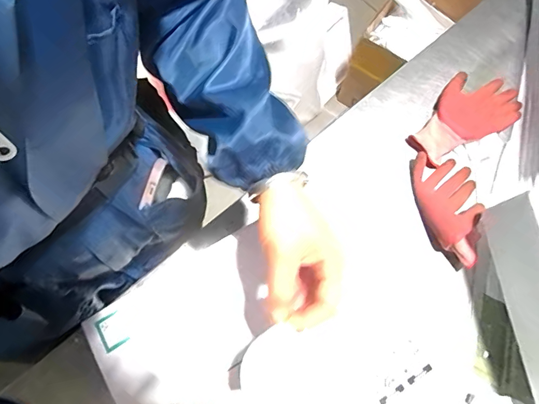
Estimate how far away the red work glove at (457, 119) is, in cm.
66.8
